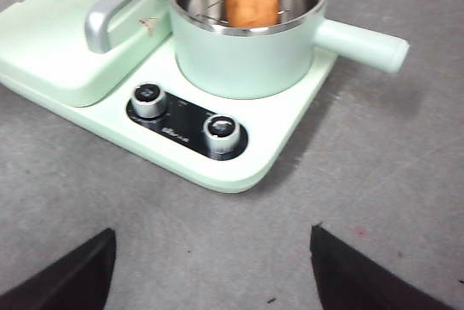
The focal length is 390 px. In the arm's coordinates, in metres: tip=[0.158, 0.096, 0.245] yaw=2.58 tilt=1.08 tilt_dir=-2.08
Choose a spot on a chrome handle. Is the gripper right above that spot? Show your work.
Chrome handle: at (106, 8)
Spot straight below the gripper: below the image
Offset right in the image ≈ -0.113 m
Offset up in the image ≈ 0.295 m
Image right, in the arm's axes = (cos(yaw), sin(yaw)) = (cos(2.58), sin(2.58)) = (-0.846, 0.533)
Image up, in the arm's axes = (-sin(yaw), cos(yaw)) = (-0.533, -0.846)
Move = offset right × image right + offset up × image up = -0.113 × (-0.846, 0.533) + 0.295 × (-0.533, -0.846) = (-0.062, -0.310) m
New position = tip + move = (0.158, 0.096) + (-0.062, -0.310) = (0.096, -0.214) m
Length of the move = √((-0.062)² + (-0.310)²) = 0.316 m
Lined up (within 0.02 m)? 0.316 ≥ 0.02, so no
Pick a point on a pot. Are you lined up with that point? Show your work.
Pot: at (232, 62)
Spot straight below the gripper: below the image
Offset right in the image ≈ 0.008 m
Offset up in the image ≈ 0.237 m
Image right, in the arm's axes = (cos(yaw), sin(yaw)) = (cos(2.58), sin(2.58)) = (-0.846, 0.533)
Image up, in the arm's axes = (-sin(yaw), cos(yaw)) = (-0.533, -0.846)
Move = offset right × image right + offset up × image up = 0.008 × (-0.846, 0.533) + 0.237 × (-0.533, -0.846) = (-0.133, -0.196) m
New position = tip + move = (0.158, 0.096) + (-0.133, -0.196) = (0.025, -0.100) m
Length of the move = √((-0.133)² + (-0.196)²) = 0.237 m
Lined up (within 0.02 m)? 0.237 ≥ 0.02, so no
